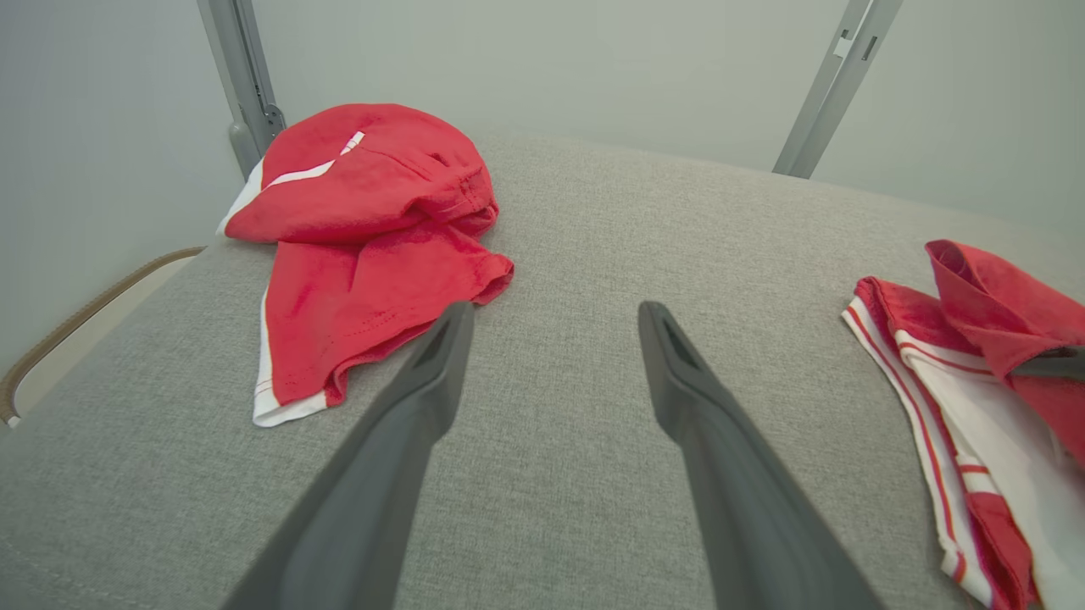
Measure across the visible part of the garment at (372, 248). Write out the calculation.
Physical span ≈ 13.7 cm
Edges: (272, 274), (496, 217)
Apparent span = sqrt((496 - 272)^2 + (274 - 217)^2) = 231 px
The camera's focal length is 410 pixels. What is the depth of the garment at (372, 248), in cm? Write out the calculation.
Distance = focal length * physical span / apparent span = 410 * 13.7 / 231 = 24.3 cm
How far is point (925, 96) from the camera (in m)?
0.646
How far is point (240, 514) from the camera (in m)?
0.160
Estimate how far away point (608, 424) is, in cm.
19.6
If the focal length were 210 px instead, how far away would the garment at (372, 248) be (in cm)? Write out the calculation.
Distance = focal length * physical span / apparent span = 210 * 13.7 / 231 = 12.5 cm
